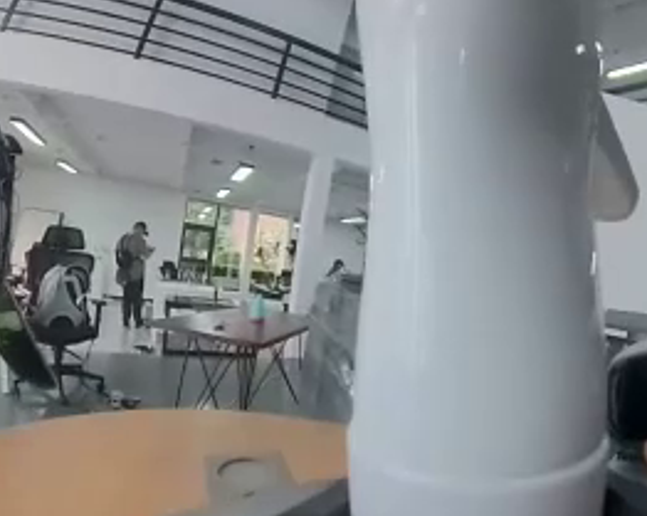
Estimate how far the point at 300,20 lies from the point at 151,60 in the physical scene. (Unit: feet) A rough figure will do. Tell me briefly.
roughly 8 ft
Of the point at 213,3 and the point at 618,60, which has the smaller depth? Tell me briefly.
That's the point at 213,3.
What distance is the point at 300,20 from the camera at (feet)? A rough figure will do. Tell me briefly.
Approximately 19 ft.
Camera-to-point at 248,139 range (feet)? A rough figure will do. Tell me briefly.
Somewhere near 19 ft.
What's the camera depth reading for the point at 309,45 (feet)? A rough figure will do. Tell me briefly.
Close to 19 ft.
